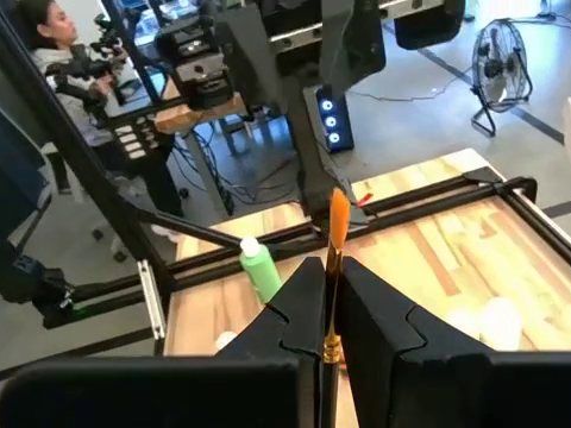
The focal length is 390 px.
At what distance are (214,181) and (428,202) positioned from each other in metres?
1.255

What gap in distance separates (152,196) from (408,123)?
71.72 inches

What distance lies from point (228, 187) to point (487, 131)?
5.684ft

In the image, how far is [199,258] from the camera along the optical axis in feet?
2.852

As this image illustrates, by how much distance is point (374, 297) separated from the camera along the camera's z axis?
7.7cm

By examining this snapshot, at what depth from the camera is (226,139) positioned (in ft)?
10.235

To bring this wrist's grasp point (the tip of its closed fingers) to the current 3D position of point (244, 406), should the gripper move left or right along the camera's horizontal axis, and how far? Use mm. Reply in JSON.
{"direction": "left", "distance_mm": 19}

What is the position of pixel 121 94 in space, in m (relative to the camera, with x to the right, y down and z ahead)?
(-0.774, -0.568, 1.853)

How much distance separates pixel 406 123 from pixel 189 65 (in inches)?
107.57

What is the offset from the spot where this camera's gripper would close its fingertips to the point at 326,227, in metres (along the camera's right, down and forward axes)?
(0.071, 0.011, 0.695)

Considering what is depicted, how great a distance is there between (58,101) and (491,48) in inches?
98.14

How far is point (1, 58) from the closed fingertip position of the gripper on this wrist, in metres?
0.609

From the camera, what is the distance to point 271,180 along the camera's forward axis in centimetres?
257.0

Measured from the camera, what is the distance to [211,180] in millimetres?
1859

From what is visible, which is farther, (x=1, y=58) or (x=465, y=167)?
(x=465, y=167)

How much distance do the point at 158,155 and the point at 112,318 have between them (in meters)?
0.913

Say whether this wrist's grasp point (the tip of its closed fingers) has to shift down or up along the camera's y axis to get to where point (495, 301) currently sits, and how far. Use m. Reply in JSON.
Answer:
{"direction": "down", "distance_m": 0.083}

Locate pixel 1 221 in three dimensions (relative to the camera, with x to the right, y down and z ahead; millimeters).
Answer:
(-2123, 59, 2954)

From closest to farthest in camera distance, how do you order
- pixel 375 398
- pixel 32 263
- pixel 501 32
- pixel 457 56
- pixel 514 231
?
pixel 375 398
pixel 514 231
pixel 32 263
pixel 501 32
pixel 457 56

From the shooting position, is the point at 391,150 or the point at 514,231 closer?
the point at 514,231

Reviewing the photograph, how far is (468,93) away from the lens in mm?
2842

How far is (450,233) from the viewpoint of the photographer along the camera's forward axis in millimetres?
746

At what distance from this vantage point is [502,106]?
2404mm

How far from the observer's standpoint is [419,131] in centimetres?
262.0

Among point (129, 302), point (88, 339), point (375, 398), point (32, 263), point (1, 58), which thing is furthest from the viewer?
point (88, 339)

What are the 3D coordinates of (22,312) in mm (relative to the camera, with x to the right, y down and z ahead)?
(-1552, 580, 2324)

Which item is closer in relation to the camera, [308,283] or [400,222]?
[308,283]
